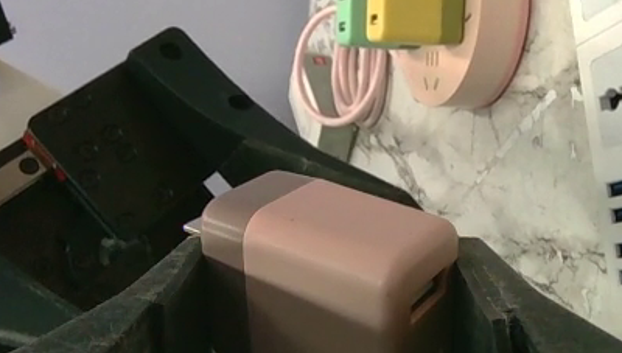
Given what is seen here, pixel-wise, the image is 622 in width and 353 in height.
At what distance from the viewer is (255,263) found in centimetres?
12.2

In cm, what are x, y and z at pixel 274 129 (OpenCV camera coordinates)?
(-1.1, -1.4, 20.7)

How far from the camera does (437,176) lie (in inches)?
17.38

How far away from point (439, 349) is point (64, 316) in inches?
4.15

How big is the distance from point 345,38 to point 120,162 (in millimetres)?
194

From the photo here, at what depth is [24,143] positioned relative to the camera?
0.737 ft

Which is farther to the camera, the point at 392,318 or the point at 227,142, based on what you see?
the point at 227,142

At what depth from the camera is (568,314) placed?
9.0 cm

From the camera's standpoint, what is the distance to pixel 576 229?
30.1cm

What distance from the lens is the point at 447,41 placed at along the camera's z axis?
340 millimetres

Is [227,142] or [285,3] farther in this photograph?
[285,3]

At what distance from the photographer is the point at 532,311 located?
9.4 centimetres

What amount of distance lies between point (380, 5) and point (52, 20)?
19.86 inches

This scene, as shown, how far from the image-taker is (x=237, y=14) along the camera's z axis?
768mm

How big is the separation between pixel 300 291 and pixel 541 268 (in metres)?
0.244

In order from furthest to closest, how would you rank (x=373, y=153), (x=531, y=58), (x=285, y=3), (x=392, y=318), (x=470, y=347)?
(x=285, y=3) → (x=373, y=153) → (x=531, y=58) → (x=392, y=318) → (x=470, y=347)

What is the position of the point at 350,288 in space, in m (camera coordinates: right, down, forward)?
(0.007, 0.018, 0.112)

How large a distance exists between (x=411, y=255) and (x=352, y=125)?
479 mm

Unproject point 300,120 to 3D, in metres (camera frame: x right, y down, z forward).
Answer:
(-0.008, -0.054, 0.651)

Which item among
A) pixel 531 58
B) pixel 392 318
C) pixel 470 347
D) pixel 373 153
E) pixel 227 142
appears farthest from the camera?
pixel 373 153

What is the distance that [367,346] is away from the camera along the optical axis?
11.3 cm

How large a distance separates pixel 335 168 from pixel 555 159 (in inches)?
6.72
